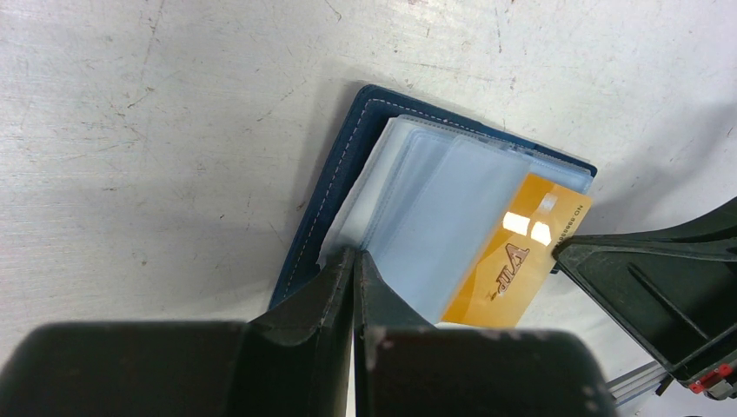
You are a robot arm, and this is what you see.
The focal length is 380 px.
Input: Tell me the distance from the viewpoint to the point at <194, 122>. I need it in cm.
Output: 10.4 centimeters
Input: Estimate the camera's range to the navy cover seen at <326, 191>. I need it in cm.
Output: 13.2 centimeters
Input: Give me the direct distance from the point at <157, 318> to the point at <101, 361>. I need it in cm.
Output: 11.3 centimeters
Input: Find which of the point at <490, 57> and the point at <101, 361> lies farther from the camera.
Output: the point at <490, 57>
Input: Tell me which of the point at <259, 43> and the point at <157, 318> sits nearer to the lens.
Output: the point at <259, 43>
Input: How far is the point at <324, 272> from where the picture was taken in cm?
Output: 11.2 centimeters
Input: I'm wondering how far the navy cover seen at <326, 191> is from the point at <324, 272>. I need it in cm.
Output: 3.2 centimeters
